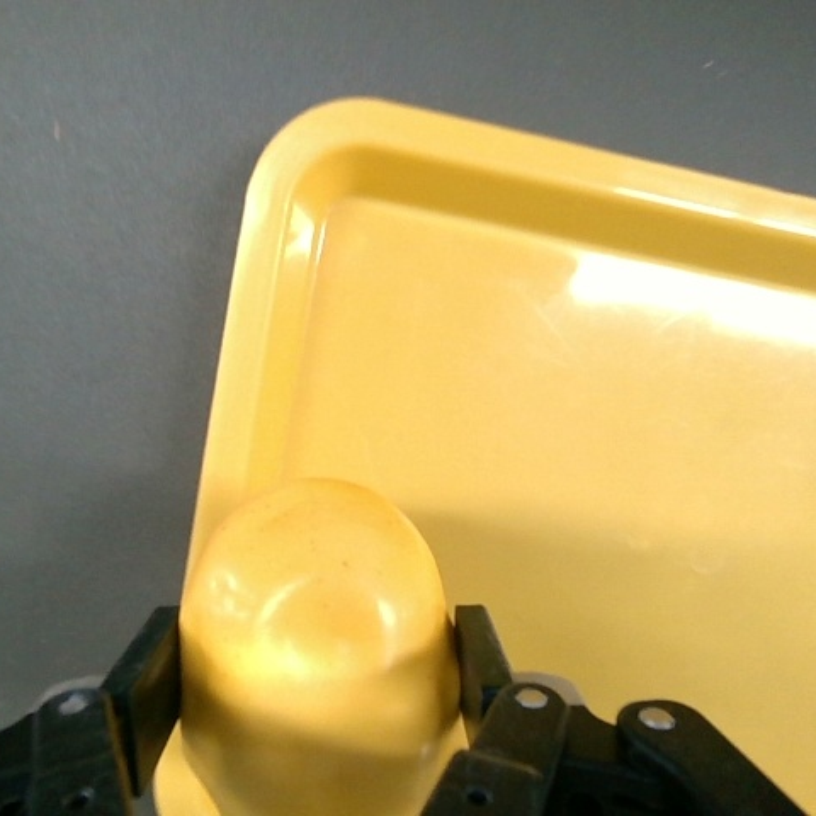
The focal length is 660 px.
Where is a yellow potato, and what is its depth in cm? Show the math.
Location: (318, 663)
Opposite edges: (183, 650), (451, 645)
Apparent size = √((451 - 183)² + (650 - 645)²) = 268 px
Physical size ≈ 5.9 cm
Distance from the camera = focal length · physical size / apparent size = 660 · 5.9 / 268 = 14.5 cm
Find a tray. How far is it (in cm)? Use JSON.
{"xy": [614, 369], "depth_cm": 25.0}
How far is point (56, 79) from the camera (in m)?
0.224
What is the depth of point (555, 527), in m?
0.252
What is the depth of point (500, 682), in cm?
12.1
